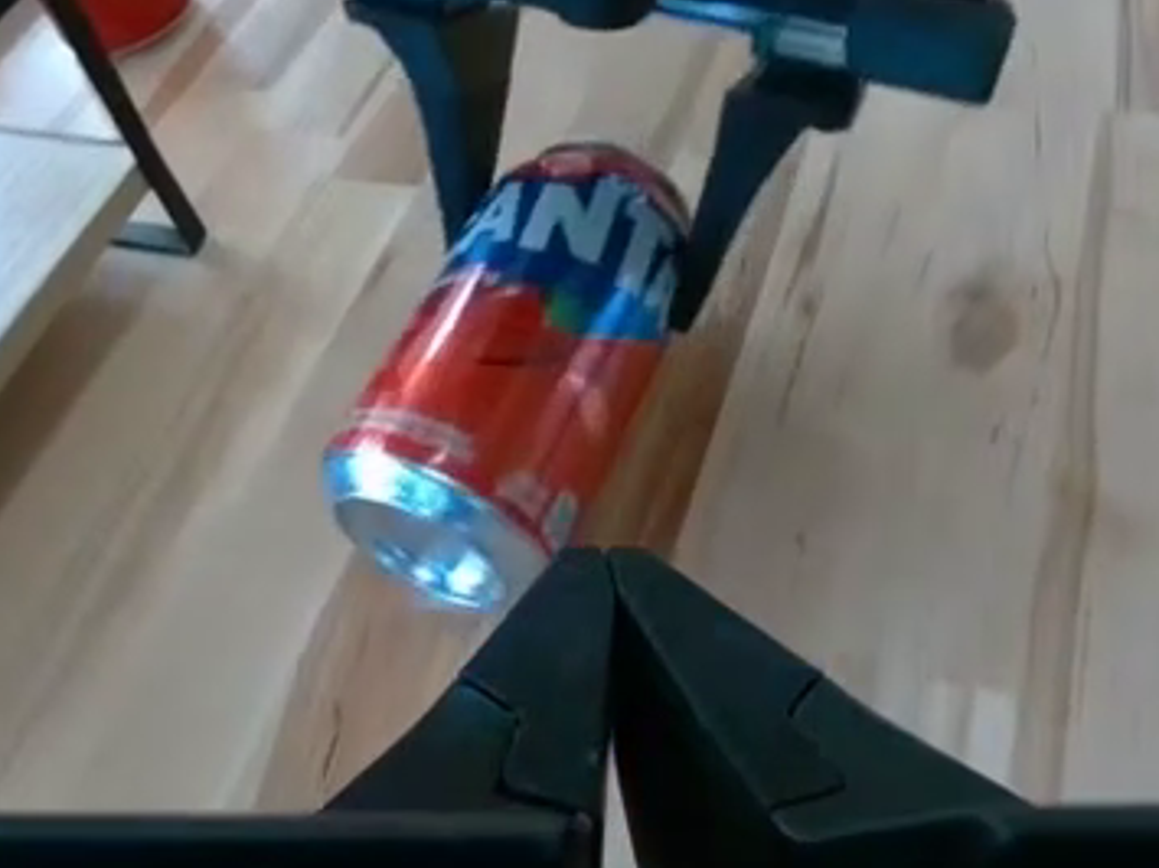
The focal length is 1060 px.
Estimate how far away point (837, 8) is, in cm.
23.7
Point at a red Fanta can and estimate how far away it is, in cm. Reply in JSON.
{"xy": [475, 451], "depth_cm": 24.0}
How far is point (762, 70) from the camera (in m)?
0.248
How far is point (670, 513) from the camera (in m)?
0.291
